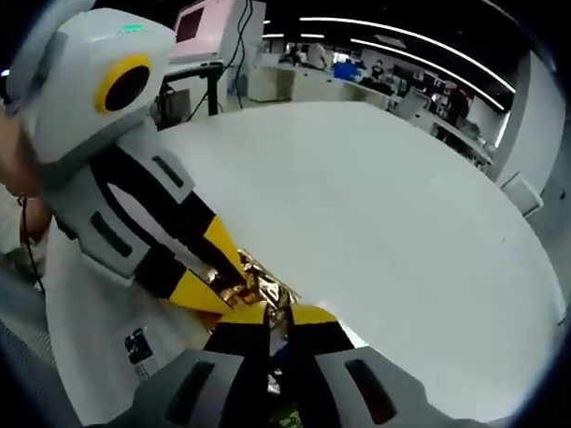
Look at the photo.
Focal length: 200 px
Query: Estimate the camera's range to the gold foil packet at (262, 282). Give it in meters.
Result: 0.138 m
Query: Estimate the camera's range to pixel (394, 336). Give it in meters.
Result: 0.116 m
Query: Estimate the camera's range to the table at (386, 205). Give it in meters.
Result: 0.232 m
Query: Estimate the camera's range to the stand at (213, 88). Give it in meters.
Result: 0.547 m
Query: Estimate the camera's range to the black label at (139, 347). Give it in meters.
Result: 0.086 m
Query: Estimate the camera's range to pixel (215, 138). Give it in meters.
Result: 0.312 m
